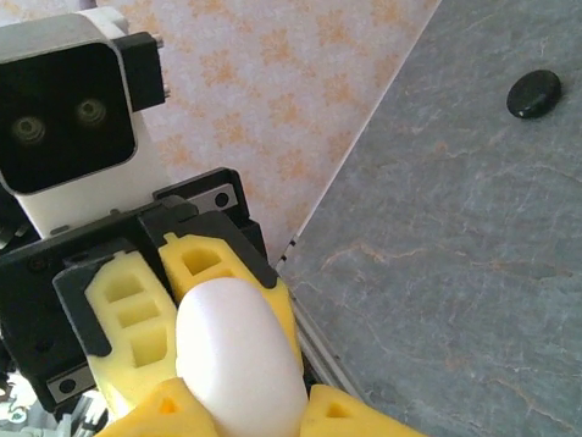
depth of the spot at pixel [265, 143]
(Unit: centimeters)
77.2 centimeters

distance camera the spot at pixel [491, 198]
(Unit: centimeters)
48.3 centimeters

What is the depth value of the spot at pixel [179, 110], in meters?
0.707 meters

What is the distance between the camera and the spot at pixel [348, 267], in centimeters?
62.2 centimeters

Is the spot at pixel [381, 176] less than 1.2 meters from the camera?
yep

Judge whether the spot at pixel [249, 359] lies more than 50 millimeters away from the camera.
yep

